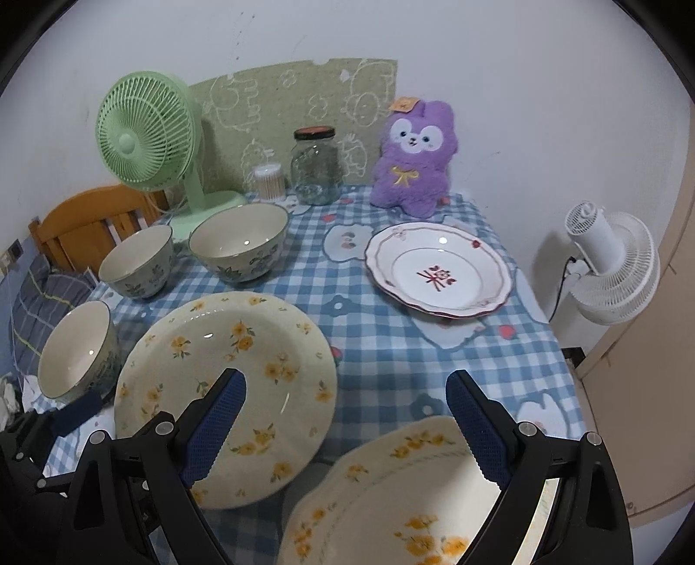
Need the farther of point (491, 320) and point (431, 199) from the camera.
point (431, 199)
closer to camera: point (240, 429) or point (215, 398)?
point (215, 398)
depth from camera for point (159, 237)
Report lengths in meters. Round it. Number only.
0.31
